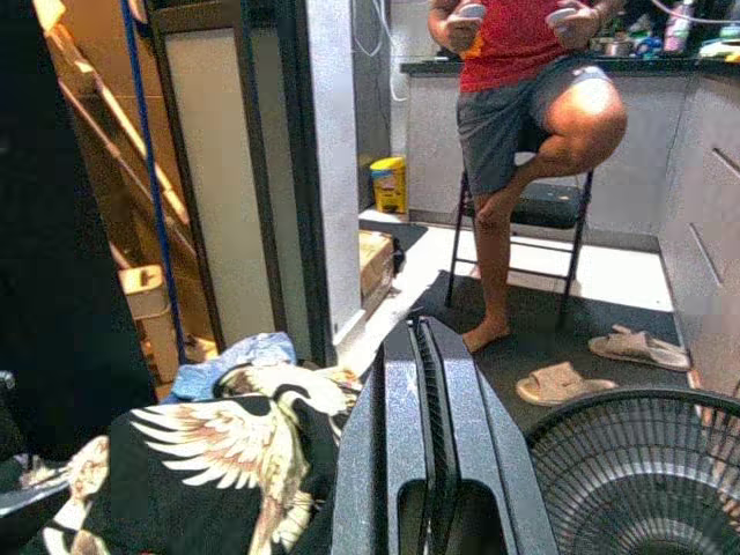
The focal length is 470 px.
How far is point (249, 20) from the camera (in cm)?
86.5
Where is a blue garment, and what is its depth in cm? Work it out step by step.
Position in the image: (266, 349)
Edge pixels: (171, 392), (290, 342)
Apparent span = √((290 - 171)² + (392 - 342)²) = 129 px
Real span ≈ 13.3 cm
Distance from the camera = focal length · real span / apparent span = 470 · 13.3 / 129 = 48.5 cm
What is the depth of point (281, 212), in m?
1.057
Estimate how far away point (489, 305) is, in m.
1.389
